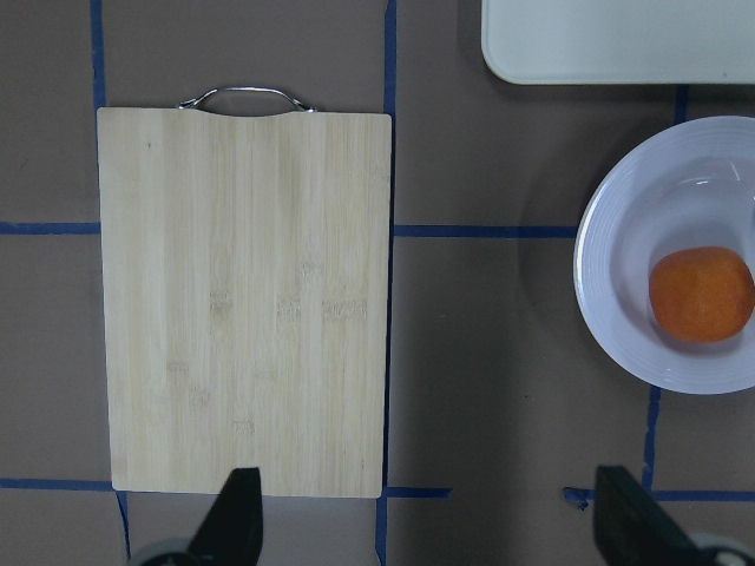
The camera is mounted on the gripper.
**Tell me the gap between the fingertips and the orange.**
Something like 13.7 inches.

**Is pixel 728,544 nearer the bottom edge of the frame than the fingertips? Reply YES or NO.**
YES.

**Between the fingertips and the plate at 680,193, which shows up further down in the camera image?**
The fingertips are further down in the camera image.

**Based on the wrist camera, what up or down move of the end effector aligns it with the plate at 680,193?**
You need 3.9 inches up.

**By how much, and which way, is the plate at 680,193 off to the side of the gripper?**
That's 9.2 inches right.

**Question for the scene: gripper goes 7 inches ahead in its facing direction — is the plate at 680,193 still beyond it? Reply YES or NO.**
YES

